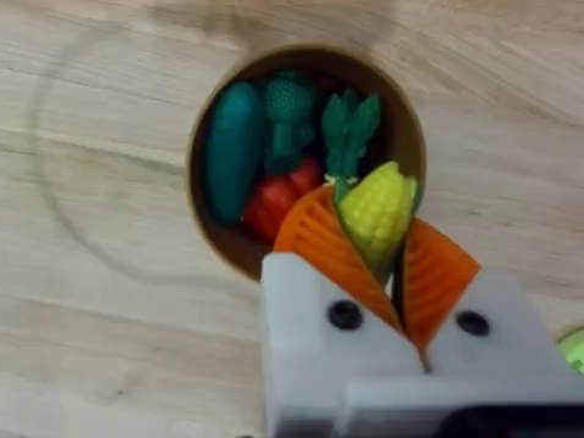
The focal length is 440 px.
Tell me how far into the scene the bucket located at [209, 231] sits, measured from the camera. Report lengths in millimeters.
roughly 271 millimeters
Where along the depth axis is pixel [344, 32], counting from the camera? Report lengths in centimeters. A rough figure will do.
roughly 35 centimeters
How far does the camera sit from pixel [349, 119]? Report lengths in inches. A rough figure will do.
roughly 11 inches
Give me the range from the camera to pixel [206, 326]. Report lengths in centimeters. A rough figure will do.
roughly 36 centimeters
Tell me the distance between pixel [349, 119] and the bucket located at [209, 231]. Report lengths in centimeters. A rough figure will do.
roughly 11 centimeters
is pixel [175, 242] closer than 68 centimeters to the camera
yes
